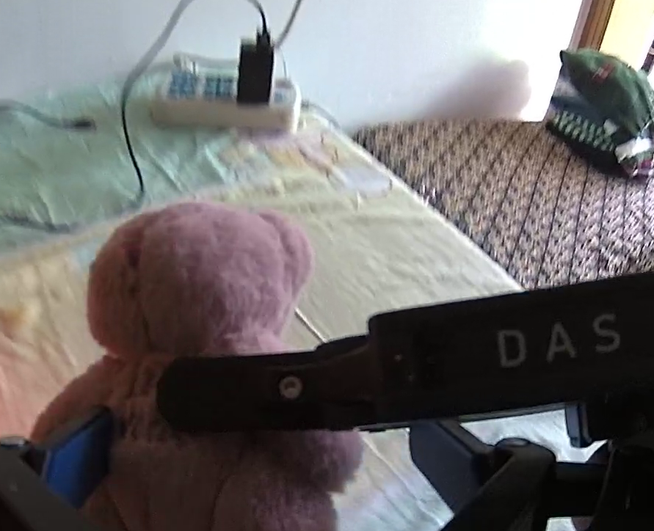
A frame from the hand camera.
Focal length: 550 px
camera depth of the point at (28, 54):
22.4 in.
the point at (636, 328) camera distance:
2.8 in.
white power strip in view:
Yes.
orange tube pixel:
No orange tube visible.
